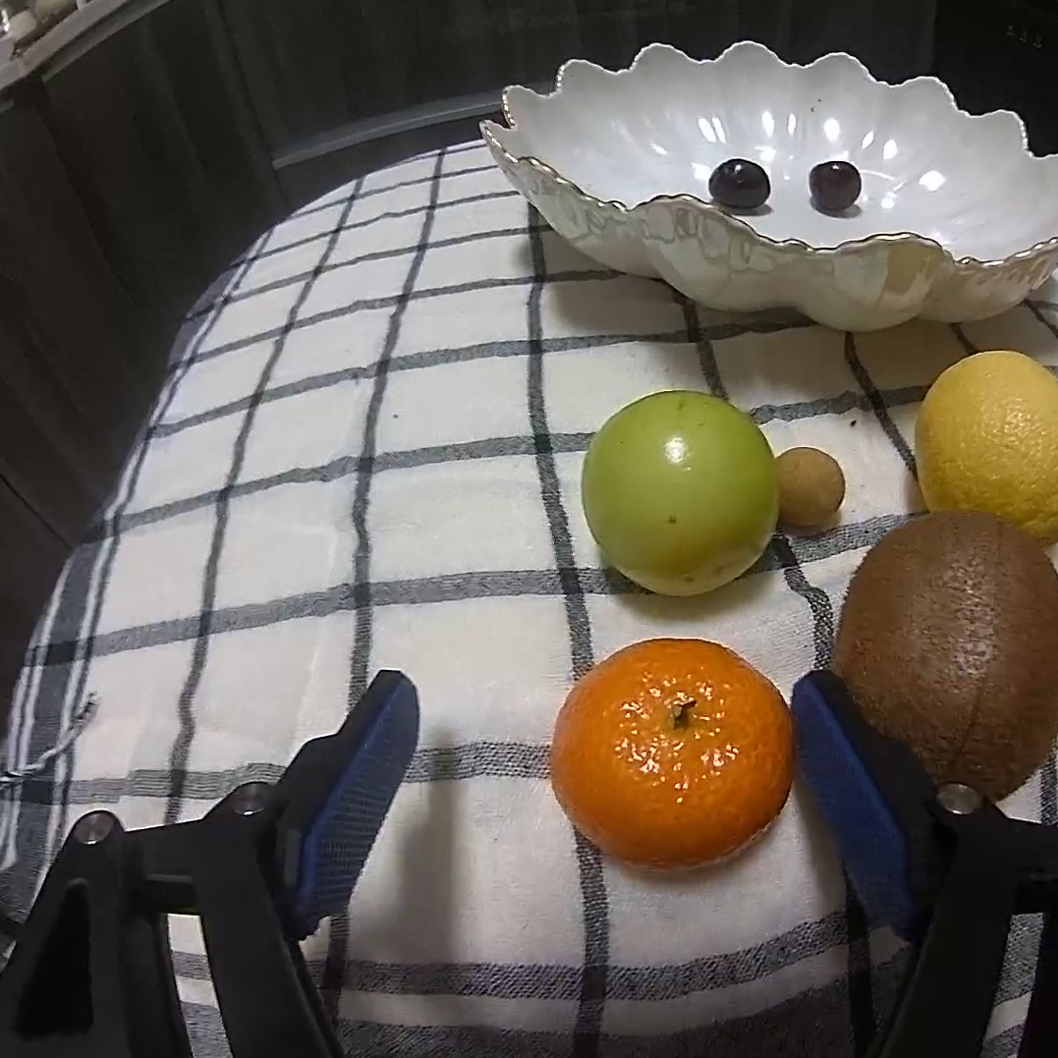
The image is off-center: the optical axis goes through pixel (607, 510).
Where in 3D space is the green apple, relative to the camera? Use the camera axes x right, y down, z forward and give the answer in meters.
(0.016, -0.006, 0.128)
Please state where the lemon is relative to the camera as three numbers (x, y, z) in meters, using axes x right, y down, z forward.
(0.097, -0.019, 0.124)
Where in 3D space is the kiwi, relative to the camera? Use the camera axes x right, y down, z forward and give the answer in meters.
(0.062, 0.022, 0.093)
